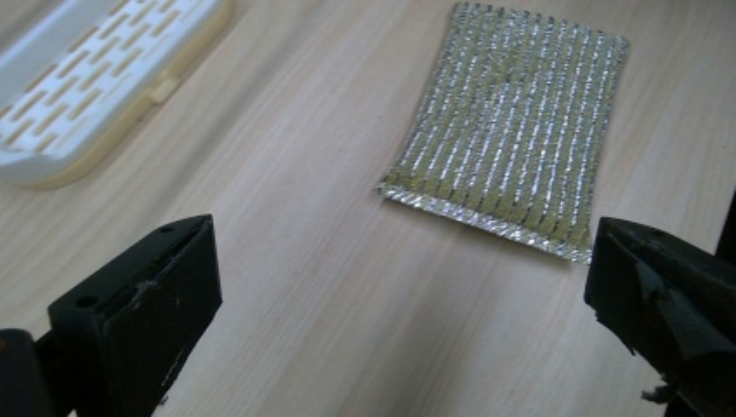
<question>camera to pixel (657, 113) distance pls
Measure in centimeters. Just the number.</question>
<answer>19.0</answer>
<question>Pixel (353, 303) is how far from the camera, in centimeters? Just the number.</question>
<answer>16.5</answer>
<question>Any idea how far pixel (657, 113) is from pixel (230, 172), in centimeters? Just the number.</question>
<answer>21.9</answer>
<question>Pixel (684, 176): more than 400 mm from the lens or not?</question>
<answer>nope</answer>
